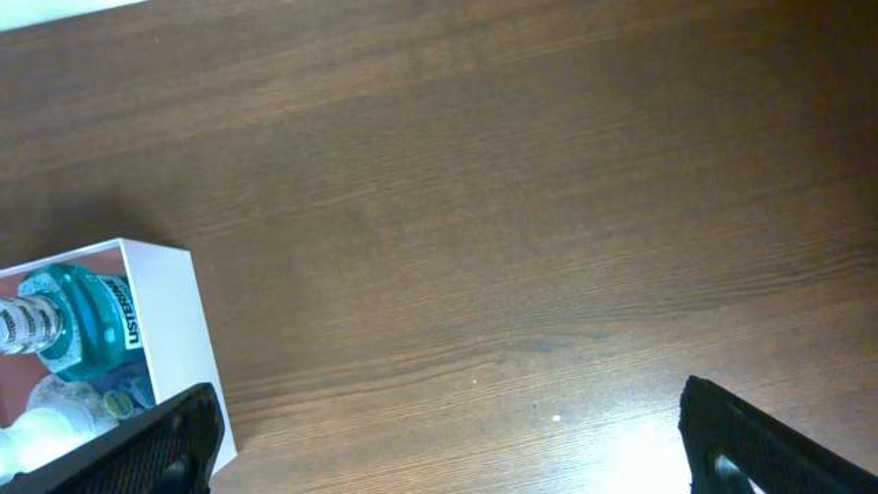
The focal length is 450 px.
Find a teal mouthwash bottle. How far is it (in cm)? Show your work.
Position in the image: (69, 321)
Edge pixels: (72, 265), (72, 380)
Size in pixels = 380 − 265 = 115 px
Physical size ≈ 7.5 cm
Distance = focal length × physical size ÷ size in pixels = 450 × 7.5 ÷ 115 = 29.3 cm
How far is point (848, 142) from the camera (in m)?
0.426
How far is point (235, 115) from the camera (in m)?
0.427
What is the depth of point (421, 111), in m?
0.428
